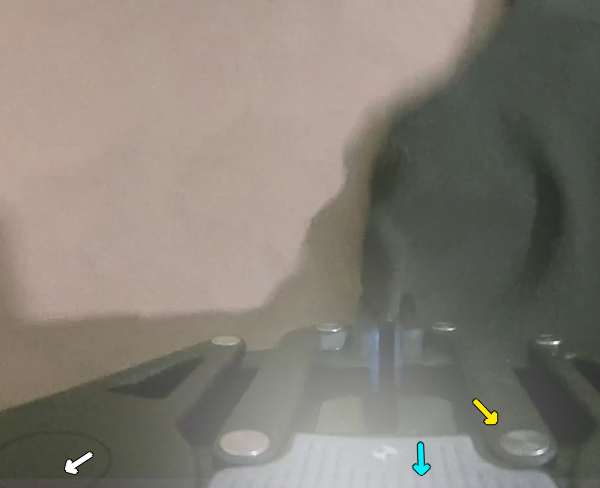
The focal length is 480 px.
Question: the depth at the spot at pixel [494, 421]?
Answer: 6.6 cm

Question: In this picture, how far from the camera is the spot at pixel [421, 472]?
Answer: 5.9 cm

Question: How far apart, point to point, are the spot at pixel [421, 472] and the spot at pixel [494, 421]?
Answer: 1.6 cm

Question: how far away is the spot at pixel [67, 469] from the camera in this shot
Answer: 5.9 cm

